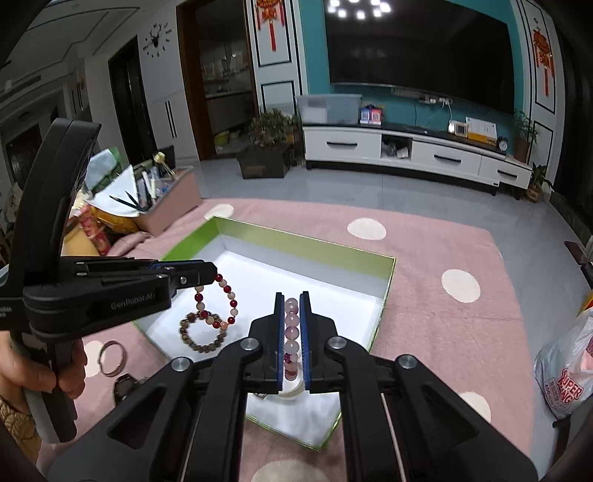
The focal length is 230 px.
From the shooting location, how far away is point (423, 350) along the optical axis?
21.2cm

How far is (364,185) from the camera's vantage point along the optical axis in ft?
5.112

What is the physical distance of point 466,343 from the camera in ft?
0.661

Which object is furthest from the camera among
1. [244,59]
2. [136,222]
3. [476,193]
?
[244,59]

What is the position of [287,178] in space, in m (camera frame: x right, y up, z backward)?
(-0.046, 0.492, -1.757)

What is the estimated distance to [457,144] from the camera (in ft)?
4.110

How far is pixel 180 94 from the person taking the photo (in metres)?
2.036

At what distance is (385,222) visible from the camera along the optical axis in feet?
1.374

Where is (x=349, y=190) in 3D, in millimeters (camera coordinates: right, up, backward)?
(390, 352, -1518)

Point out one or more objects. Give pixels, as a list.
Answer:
- pink bead bracelet (291,326)
- brown bead bracelet (202,335)
- plastic bag (567,375)
- plain ring bangle (111,357)

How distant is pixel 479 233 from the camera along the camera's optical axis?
1.174 feet

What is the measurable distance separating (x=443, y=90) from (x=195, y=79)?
2575 millimetres

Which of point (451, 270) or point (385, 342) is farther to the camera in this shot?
point (451, 270)

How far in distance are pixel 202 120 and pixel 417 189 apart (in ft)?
8.060

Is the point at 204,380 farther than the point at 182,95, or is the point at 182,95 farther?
the point at 182,95

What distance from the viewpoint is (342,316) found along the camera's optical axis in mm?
268

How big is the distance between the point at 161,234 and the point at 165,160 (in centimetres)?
19.5

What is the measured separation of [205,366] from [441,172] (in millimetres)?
1900
